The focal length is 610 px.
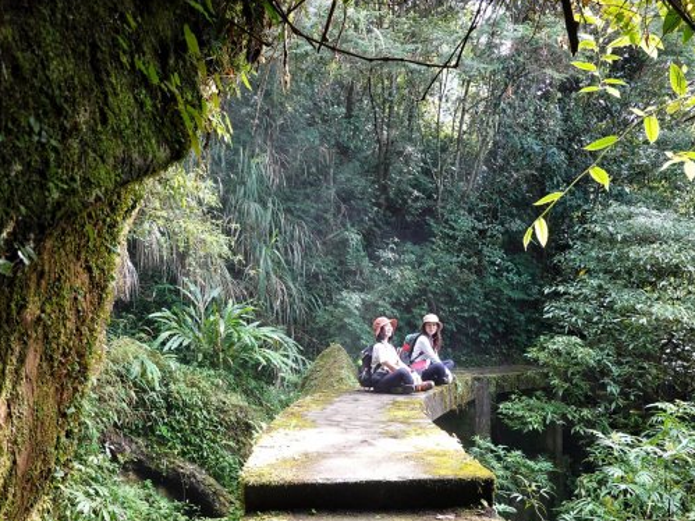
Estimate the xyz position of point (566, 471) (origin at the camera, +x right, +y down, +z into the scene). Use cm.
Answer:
(313, 303, 871)

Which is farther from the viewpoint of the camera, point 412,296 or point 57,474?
point 412,296

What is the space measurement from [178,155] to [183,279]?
6594 millimetres

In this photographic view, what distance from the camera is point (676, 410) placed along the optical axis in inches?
184

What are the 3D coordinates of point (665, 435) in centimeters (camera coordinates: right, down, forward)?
(233, 128, 448)

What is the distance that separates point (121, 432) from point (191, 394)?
0.89 metres

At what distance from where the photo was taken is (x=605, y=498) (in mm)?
4197

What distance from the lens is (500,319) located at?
38.9 ft

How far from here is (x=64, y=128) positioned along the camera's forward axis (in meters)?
1.10

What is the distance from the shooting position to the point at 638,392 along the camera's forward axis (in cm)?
754

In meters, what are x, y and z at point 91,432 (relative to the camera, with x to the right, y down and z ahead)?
(-1.70, 1.14, 3.99)

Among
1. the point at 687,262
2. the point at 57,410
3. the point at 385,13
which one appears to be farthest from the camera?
the point at 385,13

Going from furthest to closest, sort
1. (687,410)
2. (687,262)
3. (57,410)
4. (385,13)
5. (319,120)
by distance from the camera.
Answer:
(319,120) → (385,13) → (687,262) → (687,410) → (57,410)

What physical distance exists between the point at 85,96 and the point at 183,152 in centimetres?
46

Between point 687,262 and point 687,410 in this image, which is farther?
point 687,262

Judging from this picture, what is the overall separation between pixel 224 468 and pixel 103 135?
502cm

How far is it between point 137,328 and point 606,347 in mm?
6081

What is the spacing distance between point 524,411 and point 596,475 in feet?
9.31

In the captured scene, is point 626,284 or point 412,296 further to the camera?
point 412,296

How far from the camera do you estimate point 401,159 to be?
12139 millimetres

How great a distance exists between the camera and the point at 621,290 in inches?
320

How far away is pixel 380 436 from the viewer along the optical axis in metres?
4.12

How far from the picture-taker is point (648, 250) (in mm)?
8080
